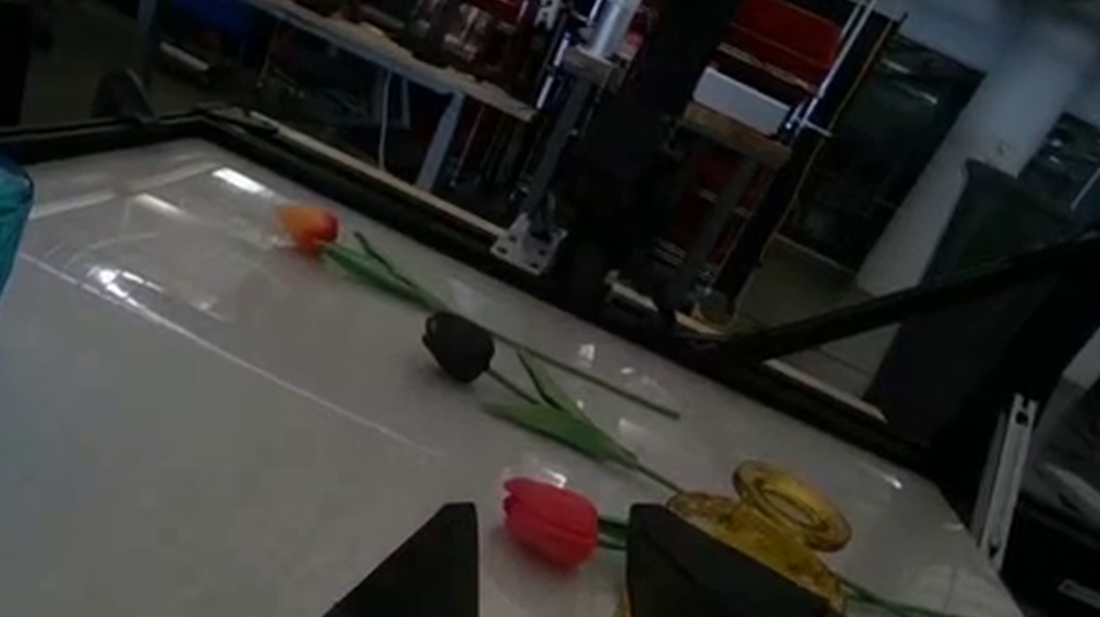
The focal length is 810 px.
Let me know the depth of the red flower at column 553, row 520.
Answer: Roughly 0.369m
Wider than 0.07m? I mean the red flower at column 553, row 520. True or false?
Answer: False
